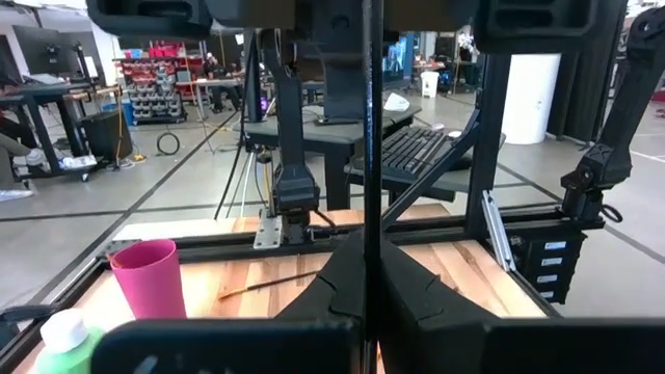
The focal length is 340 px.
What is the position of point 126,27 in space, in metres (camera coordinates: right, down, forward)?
(-0.076, -0.059, 0.121)

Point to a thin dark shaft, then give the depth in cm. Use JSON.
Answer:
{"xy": [370, 156], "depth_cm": 9.0}

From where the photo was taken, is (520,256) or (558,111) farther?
(558,111)

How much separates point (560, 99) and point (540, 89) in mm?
356

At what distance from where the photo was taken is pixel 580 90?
3715 millimetres

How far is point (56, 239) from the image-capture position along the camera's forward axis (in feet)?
7.796

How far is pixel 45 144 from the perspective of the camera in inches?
126.28

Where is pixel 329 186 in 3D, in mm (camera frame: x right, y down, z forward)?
(-16, -11, 970)

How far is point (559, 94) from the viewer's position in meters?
3.893

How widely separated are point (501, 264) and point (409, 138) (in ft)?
1.842

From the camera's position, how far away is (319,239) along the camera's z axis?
67.3 cm

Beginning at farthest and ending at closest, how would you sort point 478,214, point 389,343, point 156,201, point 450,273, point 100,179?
point 100,179, point 156,201, point 478,214, point 450,273, point 389,343

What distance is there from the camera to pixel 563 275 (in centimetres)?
71.7

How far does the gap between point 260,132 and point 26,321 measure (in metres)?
0.712

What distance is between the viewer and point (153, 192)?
308.4 cm

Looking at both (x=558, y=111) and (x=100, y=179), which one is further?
(x=558, y=111)

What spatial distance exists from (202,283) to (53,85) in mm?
3736

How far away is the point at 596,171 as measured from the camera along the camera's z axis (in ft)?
2.137
